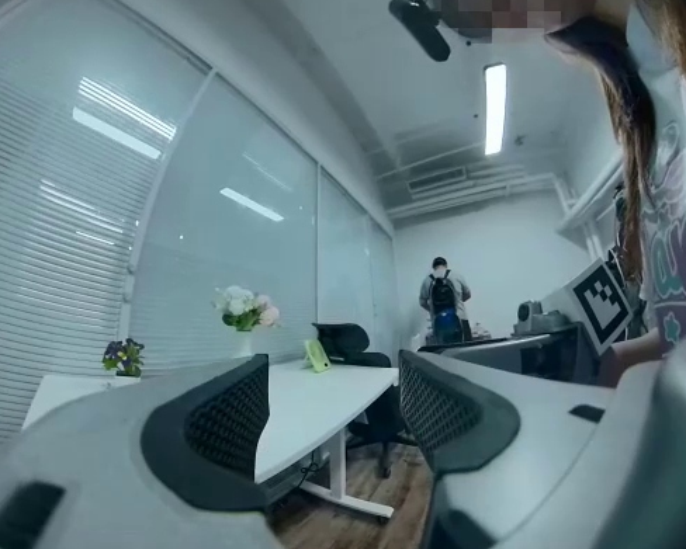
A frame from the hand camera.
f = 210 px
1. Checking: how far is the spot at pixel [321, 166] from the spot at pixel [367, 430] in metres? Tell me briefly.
Close to 2.023 m.
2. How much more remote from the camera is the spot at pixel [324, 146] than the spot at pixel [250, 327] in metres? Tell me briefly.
1.134 m farther.
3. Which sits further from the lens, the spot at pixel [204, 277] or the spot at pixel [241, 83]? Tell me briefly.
Probably the spot at pixel [241, 83].
